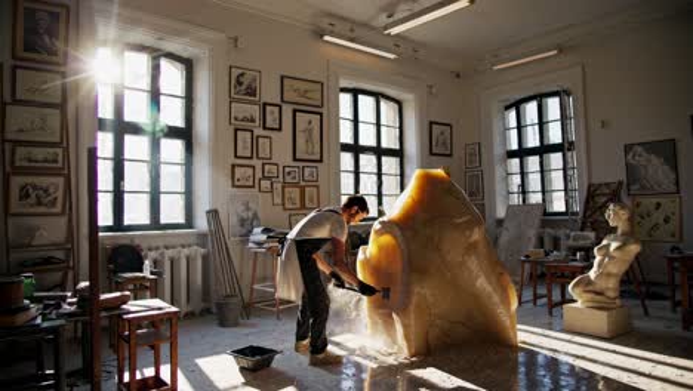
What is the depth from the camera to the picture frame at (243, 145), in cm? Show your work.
Edges: (244, 128), (243, 159)
Actual span across the line of sight: about 38.3 cm
Apparent span = sqrt((244 - 243)^2 + (159 - 128)^2) = 31 px
Focal length: about 480 px
Depth = focal length * actual span / apparent span = 480 * 38.3 / 31 = 593.0 cm
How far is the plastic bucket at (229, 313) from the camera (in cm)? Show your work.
Edges: (228, 295), (228, 327)
Actual span across the line of sight: about 33.5 cm
Apparent span = 327 - 295 = 32 px
Depth = focal length * actual span / apparent span = 480 * 33.5 / 32 = 502.5 cm
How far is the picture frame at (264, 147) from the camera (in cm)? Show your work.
Edges: (264, 135), (264, 160)
Actual span across the line of sight: about 31.8 cm
Apparent span = 160 - 135 = 25 px
Depth = focal length * actual span / apparent span = 480 * 31.8 / 25 = 610.6 cm
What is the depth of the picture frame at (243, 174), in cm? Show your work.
Edges: (231, 175), (255, 175)
Actual span across the line of sight: about 30.8 cm
Apparent span = 255 - 231 = 24 px
Depth = focal length * actual span / apparent span = 480 * 30.8 / 24 = 616.0 cm
